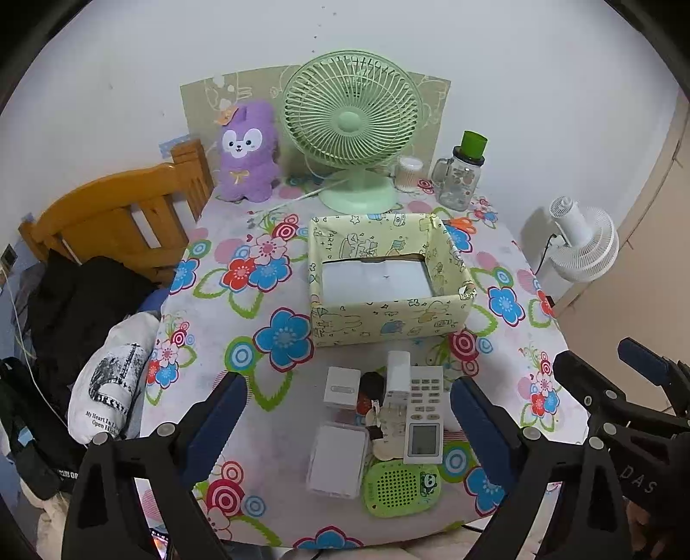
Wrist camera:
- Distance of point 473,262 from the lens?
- Around 46.0 cm.
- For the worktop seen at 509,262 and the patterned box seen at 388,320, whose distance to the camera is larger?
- It would be the worktop.
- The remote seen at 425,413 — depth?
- I'd say 27.4 cm.
